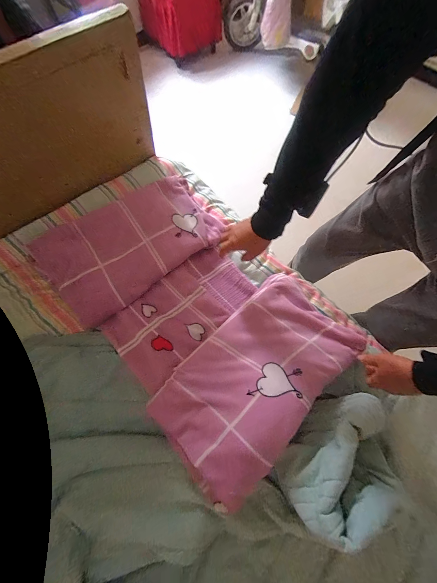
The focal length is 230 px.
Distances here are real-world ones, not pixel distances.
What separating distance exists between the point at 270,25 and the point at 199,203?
1791mm

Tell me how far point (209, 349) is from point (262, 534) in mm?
380

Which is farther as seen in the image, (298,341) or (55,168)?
(55,168)

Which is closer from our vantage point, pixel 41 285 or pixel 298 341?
pixel 298 341

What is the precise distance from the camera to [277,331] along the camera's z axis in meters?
0.56

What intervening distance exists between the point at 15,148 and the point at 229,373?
2.382 ft

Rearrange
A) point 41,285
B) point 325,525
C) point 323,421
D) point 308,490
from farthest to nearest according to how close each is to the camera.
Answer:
1. point 41,285
2. point 323,421
3. point 308,490
4. point 325,525

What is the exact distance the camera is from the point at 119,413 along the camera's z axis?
54.3 centimetres

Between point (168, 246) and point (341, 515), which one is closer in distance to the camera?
point (341, 515)

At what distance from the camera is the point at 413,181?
1.489ft

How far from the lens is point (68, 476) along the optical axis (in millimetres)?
483

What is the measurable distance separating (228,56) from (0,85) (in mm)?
2192

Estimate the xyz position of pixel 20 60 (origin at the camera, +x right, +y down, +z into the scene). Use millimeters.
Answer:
(-361, -422, 418)

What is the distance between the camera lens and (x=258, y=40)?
1924 mm

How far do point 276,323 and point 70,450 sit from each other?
54.2 centimetres

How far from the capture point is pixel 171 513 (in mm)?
460

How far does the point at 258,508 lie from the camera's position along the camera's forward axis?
47.5cm

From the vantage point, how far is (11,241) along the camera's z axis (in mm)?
602

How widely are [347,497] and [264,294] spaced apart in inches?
16.75

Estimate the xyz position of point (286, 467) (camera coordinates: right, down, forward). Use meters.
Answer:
(0.136, 0.351, 0.457)

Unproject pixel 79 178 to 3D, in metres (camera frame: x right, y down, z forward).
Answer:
(-0.421, -0.341, 0.693)

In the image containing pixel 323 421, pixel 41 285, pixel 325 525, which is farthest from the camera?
pixel 41 285

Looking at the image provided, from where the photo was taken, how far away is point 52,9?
1.24m
